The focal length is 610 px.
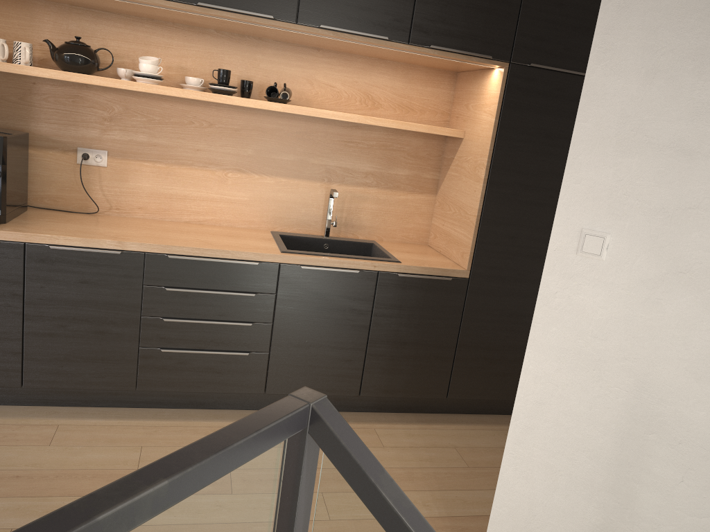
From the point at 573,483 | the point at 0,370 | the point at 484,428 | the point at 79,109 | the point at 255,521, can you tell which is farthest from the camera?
the point at 484,428

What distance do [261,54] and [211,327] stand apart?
1.47 m

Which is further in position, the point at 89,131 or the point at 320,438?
the point at 89,131

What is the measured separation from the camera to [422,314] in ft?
10.6

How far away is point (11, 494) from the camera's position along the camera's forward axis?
2.28 meters

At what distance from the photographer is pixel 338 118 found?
126 inches

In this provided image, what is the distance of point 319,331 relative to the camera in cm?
311

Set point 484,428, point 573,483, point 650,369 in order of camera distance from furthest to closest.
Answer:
1. point 484,428
2. point 573,483
3. point 650,369

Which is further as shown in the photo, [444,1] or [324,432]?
[444,1]

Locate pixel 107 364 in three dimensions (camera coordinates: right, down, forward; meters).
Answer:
(-1.17, 0.46, 2.90)

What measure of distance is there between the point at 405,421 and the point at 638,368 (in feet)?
5.69

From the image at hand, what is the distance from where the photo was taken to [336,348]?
3.15 metres

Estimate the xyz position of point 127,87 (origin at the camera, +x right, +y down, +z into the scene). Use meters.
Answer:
(-1.09, -0.85, 2.93)

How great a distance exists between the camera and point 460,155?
340cm

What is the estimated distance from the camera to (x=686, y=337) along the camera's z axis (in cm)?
167

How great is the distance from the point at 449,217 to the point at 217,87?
1431 mm

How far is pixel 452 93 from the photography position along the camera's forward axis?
11.7 ft

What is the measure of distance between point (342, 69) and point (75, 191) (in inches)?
61.9

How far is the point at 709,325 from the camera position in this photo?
5.38 ft

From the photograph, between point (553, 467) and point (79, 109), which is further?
point (79, 109)

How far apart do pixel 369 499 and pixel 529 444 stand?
1011 millimetres

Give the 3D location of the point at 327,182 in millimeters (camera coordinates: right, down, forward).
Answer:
(-157, -479, 3528)

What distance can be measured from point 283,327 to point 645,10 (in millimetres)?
2073
